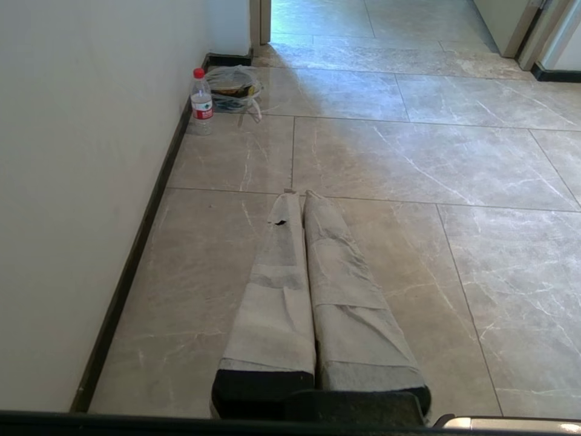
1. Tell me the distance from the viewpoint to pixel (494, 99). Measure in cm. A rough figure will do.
Looks like 157 cm.
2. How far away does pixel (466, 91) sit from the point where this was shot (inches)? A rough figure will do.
Depth: 63 in.
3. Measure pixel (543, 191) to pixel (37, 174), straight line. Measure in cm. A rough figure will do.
About 128 cm, straight-line.
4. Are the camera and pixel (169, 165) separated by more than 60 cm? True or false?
true
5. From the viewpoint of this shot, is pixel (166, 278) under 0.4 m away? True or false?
false
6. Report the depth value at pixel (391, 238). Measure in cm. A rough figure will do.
It's roughly 103 cm from the lens.
